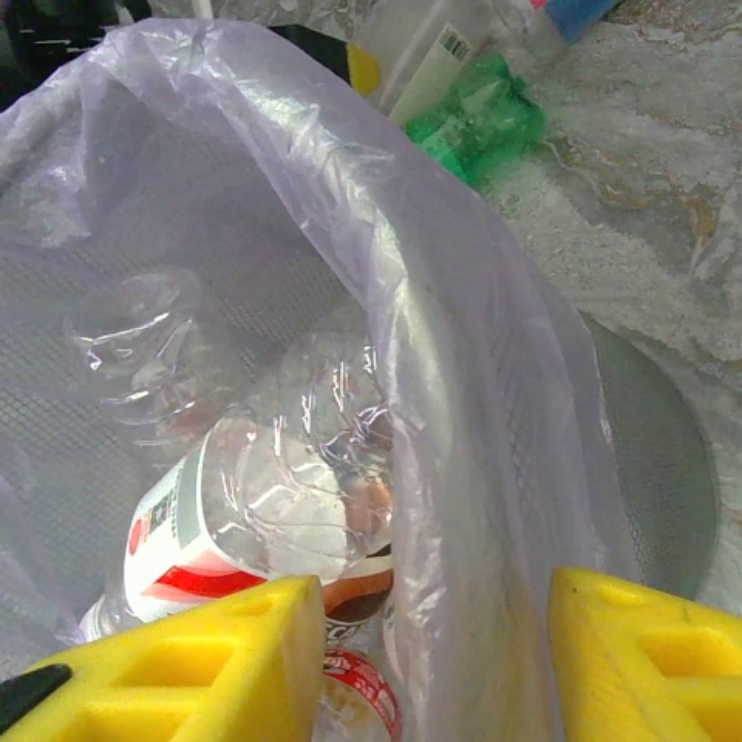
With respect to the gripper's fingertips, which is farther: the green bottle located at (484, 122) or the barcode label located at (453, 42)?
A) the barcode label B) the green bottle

A) the barcode label

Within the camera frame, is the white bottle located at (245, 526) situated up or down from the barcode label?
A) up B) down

B) down

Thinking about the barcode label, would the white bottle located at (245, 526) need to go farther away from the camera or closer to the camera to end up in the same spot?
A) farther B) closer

A) farther

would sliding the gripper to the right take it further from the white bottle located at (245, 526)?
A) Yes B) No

A) Yes

